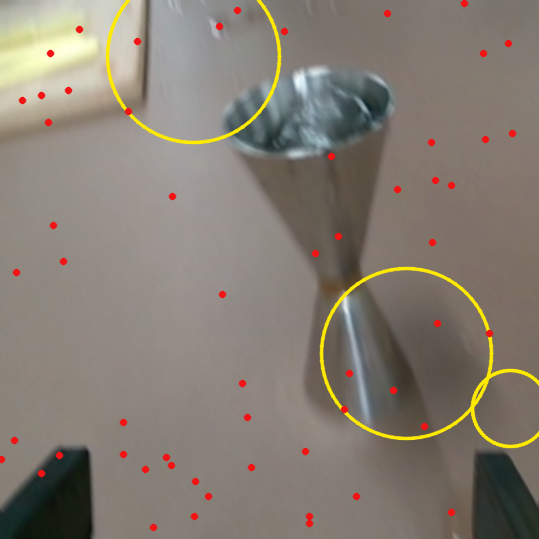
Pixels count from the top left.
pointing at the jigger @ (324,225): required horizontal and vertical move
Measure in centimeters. right: 1.0 cm, then up: 5.8 cm
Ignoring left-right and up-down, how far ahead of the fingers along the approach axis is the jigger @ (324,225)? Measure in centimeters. about 2.8 cm
